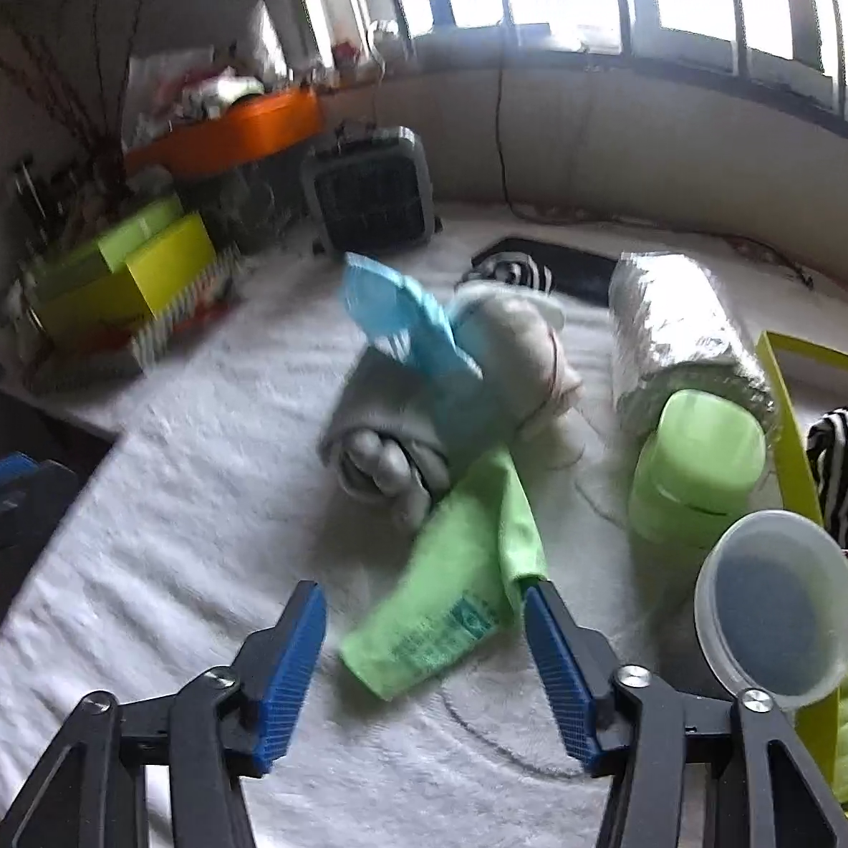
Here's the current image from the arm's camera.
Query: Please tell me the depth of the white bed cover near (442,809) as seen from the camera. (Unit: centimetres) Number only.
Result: 13.2
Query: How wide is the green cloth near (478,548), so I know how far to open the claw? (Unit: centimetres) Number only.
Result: 5.1
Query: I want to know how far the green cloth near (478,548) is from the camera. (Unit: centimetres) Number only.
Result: 18.4
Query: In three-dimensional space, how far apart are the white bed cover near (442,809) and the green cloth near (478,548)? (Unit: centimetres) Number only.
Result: 11.0
